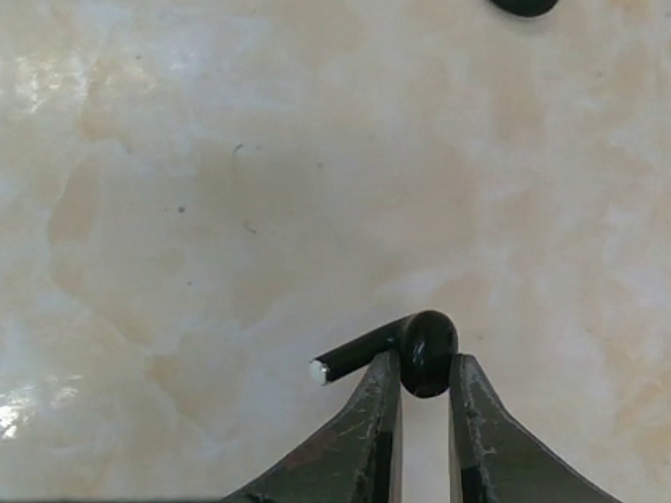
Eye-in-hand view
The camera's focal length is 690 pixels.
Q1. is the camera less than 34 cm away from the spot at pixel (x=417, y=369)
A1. yes

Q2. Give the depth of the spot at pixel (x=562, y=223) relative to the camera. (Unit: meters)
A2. It's roughly 0.192 m from the lens.

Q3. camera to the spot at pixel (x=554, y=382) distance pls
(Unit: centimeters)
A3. Close to 19.8 cm.

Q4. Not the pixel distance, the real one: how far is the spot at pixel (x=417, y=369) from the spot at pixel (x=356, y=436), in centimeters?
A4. It comes to 4.6 cm.

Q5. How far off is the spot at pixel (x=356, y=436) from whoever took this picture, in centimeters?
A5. Maybe 9.7 cm.

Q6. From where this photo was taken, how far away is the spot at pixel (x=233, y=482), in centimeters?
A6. Roughly 17.7 cm.

